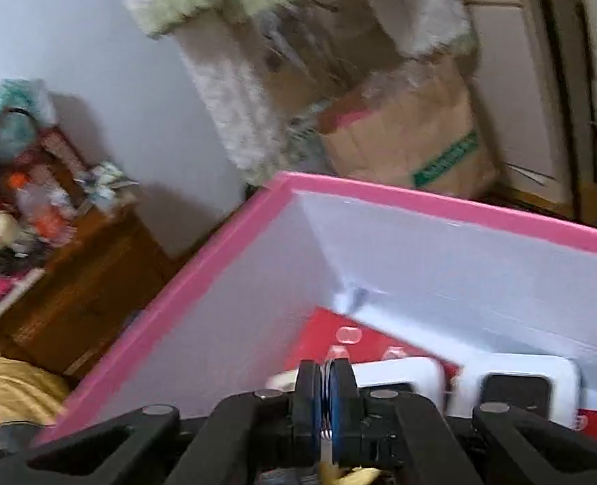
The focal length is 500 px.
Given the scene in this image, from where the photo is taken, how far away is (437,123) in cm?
98.6

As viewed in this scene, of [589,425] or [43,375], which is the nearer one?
[589,425]

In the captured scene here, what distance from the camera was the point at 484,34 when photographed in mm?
1009

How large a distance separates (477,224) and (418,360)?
0.268ft

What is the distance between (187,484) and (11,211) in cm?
117.5

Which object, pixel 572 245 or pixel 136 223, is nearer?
pixel 572 245

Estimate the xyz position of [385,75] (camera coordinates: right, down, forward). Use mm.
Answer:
(184, -359, 1031)

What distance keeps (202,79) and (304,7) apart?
54.3 cm

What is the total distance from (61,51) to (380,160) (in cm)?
87.7

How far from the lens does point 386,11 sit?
982 mm

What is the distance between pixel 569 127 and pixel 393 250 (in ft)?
1.849

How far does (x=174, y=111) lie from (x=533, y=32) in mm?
988

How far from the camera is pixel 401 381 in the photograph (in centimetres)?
24.1

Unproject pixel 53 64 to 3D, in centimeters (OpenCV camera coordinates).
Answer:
(-64.3, -46.8, 115.5)

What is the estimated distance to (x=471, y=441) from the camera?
3.20 inches

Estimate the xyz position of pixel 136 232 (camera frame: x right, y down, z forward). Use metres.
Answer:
(-0.352, -0.023, 1.055)

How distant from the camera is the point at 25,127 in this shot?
3.511 ft

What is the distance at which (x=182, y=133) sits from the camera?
4.758 feet

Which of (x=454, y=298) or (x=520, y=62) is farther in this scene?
(x=520, y=62)

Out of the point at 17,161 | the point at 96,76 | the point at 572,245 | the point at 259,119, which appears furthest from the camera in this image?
the point at 96,76

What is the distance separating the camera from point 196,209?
1560 millimetres

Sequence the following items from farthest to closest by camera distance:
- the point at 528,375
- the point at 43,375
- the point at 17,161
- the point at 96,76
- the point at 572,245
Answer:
the point at 96,76, the point at 17,161, the point at 43,375, the point at 528,375, the point at 572,245

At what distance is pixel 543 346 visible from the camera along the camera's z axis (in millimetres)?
220
